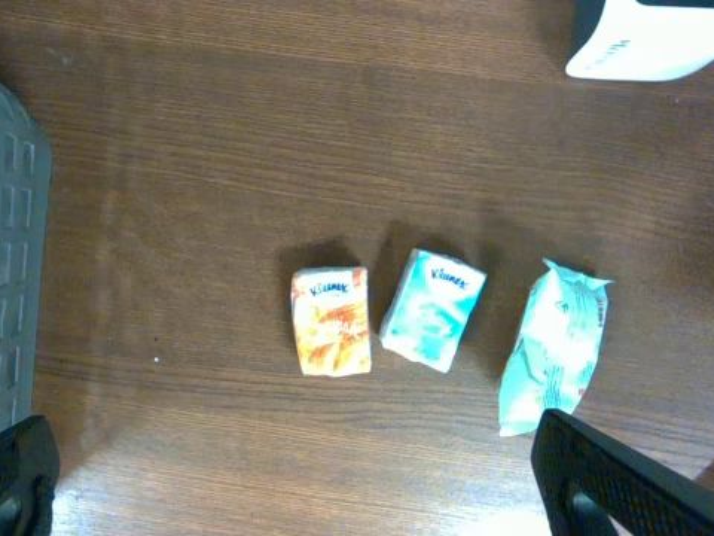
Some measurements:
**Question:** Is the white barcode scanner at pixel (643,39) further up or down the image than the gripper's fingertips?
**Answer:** up

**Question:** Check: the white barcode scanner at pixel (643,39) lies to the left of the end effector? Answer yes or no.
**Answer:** no

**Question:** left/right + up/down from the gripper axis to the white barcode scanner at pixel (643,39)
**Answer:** 219 mm to the right, 70 mm up

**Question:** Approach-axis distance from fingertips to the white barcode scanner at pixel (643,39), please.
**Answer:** 266 mm

